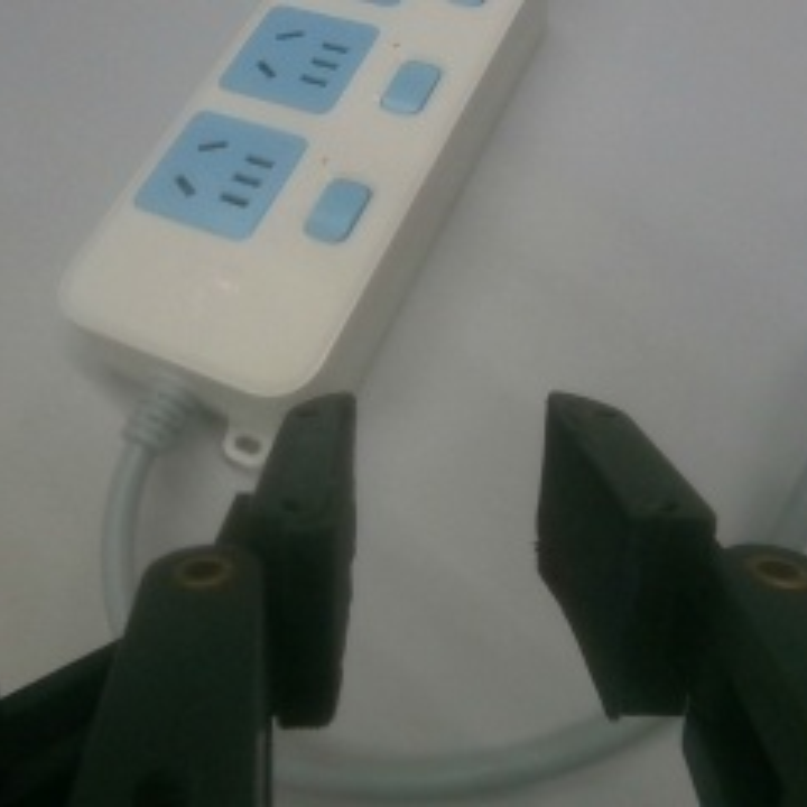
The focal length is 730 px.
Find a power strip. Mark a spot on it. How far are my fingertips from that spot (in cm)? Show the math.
Where the fingertips would meet: at (442, 459), depth ≈ 11.2 cm
Power strip: at (247, 263), depth ≈ 16.9 cm
Forward = object depth - fingertip depth = 16.9 - 11.2 = 5.7 cm
Right of the fingertips ≈ -4.1 cm
Down from the fingertips ≈ -4.1 cm
Distance = √(forward² + right² + down²) = √(5.7² + (-4.1)² + (-4.1)²) = 8.1 cm
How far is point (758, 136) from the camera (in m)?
0.21
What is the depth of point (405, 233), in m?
0.17
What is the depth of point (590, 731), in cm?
14.6
